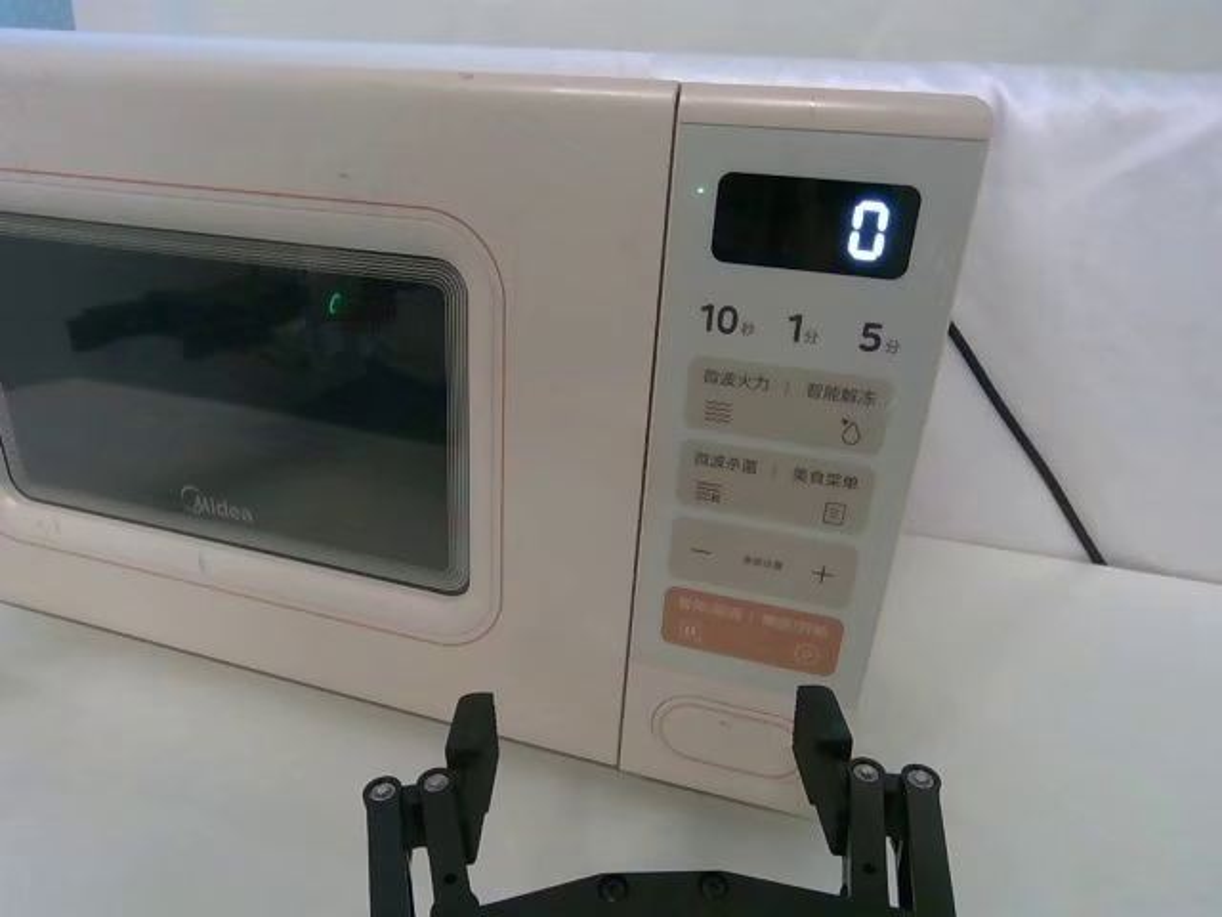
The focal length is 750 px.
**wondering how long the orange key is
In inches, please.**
2

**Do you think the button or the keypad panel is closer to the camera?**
keypad panel

